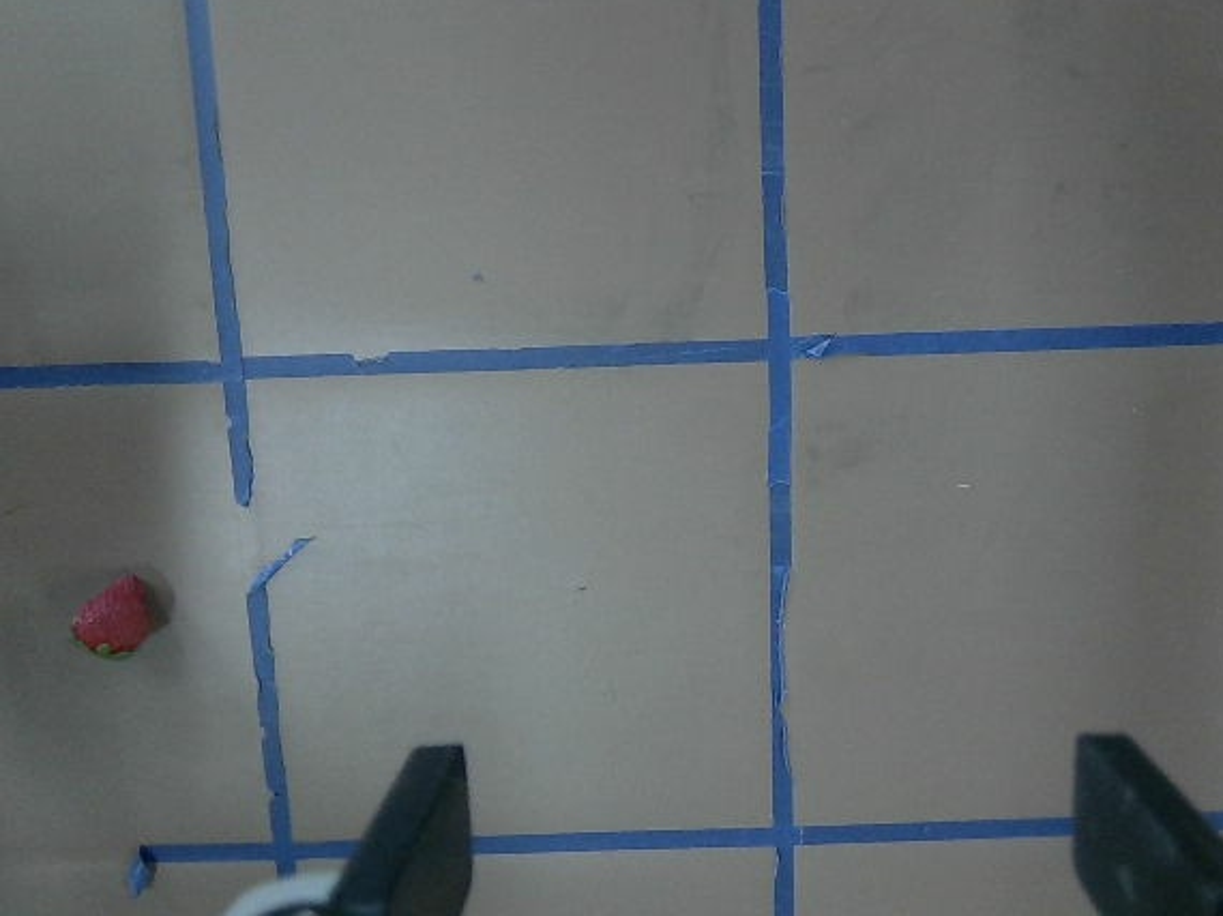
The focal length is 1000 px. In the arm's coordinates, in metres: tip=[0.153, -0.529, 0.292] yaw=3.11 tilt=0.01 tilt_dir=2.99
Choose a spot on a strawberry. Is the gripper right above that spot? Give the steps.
Strawberry: pixel (112, 625)
Spot straight below the gripper: (718, 465)
Gap right in the image ≈ -0.269 m
Gap up in the image ≈ -0.062 m
Image right, in the arm's axes = (cos(yaw), sin(yaw)) = (cos(3.11), sin(3.11)) = (-1.000, 0.032)
Image up, in the arm's axes = (-sin(yaw), cos(yaw)) = (-0.032, -1.000)
Move = gap right * image right + gap up * image up = -0.269 * (-1.000, 0.032) + (-0.062) * (-0.032, -1.000) = (0.271, 0.053) m
Target = tip + move = (0.153, -0.529) + (0.271, 0.053) = (0.424, -0.476) m
Length of the move = sqrt(0.271^2 + 0.053^2) = 0.276 m
Lined up (within 0.02 m)? 0.276 >= 0.02, so no
